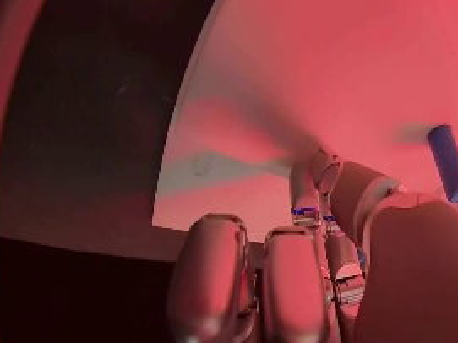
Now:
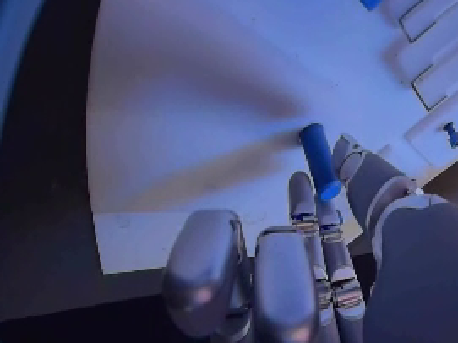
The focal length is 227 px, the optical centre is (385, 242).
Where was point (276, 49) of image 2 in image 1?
[440, 37]
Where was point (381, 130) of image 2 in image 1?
out of view
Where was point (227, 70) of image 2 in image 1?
[389, 35]
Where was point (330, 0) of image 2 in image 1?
out of view
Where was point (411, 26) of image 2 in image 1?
out of view
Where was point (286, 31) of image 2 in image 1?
[456, 23]
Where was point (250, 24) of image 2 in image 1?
[432, 0]
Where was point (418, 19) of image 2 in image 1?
out of view
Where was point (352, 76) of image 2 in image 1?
out of view
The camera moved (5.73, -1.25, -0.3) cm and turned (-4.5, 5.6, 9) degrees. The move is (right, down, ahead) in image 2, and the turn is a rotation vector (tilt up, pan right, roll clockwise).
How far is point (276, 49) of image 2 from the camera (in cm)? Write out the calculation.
Same point in image 1: (440, 37)
Lens distortion: too large to triangulate
Depth by eye ≈ 8.7 cm
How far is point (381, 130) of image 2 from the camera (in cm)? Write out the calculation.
Same point in image 1: out of view, so can't triangulate
Depth by eye ≈ 18.8 cm
